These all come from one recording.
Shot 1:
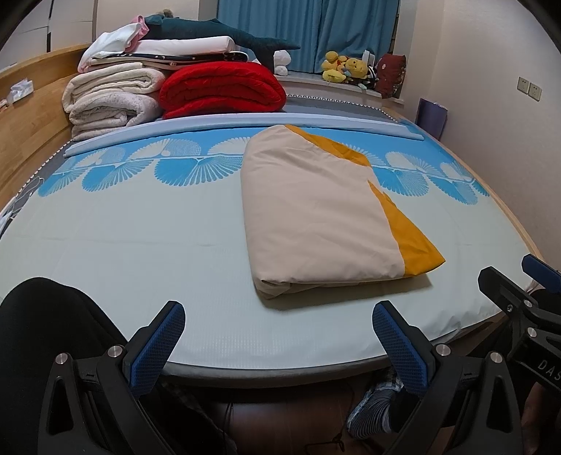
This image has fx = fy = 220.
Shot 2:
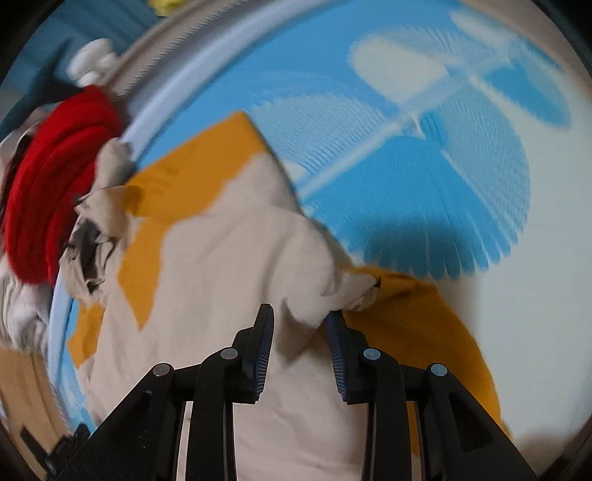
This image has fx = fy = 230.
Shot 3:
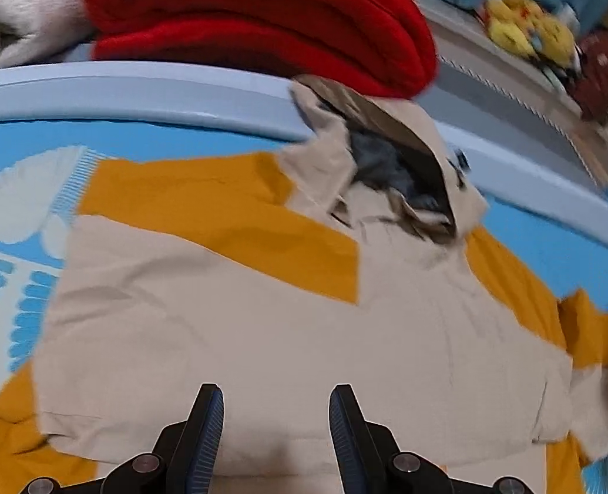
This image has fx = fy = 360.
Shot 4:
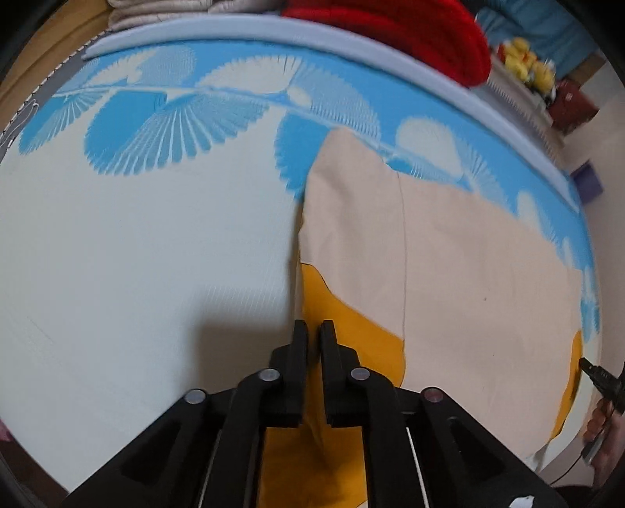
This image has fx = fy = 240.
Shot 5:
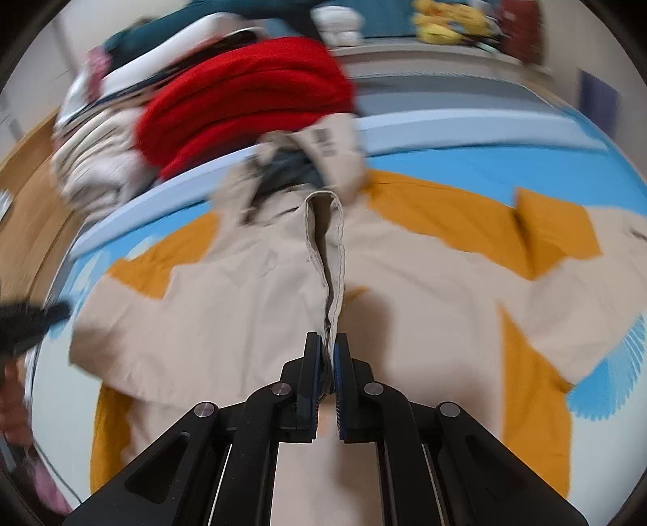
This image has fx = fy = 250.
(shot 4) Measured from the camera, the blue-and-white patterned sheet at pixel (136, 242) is 17.2 cm away.
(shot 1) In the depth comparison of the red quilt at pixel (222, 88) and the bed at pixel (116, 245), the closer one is the bed.
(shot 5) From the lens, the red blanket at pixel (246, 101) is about 41.7 cm away.
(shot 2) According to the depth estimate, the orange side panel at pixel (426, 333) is 13.0 cm from the camera.
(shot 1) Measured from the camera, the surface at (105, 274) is 28.6 cm away.
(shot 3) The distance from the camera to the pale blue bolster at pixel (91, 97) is 38.6 cm.
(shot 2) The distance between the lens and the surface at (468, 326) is 12.9 cm.
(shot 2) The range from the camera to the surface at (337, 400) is 14.3 cm.
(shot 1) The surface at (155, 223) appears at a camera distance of 37.8 cm.
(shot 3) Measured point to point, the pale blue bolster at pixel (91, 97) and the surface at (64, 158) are 10.6 cm apart.
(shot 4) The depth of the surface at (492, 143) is 38.2 cm.
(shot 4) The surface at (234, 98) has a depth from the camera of 24.4 cm.
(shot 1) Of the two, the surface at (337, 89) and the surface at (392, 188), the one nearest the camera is the surface at (392, 188).
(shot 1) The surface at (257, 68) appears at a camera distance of 76.8 cm.
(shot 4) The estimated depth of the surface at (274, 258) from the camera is 19.8 cm.
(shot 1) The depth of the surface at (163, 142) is 65.6 cm.
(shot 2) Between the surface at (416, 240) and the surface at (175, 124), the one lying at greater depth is the surface at (175, 124).
